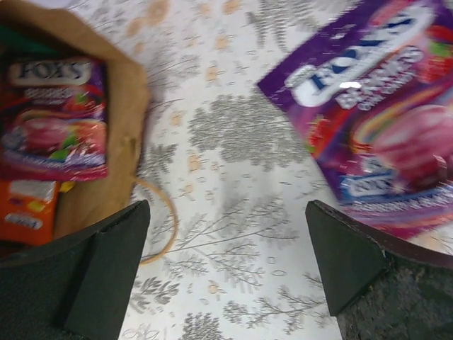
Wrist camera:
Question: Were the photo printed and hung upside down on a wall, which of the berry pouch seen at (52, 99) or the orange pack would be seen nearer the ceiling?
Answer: the orange pack

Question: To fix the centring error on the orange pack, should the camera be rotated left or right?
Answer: left

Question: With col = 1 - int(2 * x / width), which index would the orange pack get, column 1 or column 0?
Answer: column 1

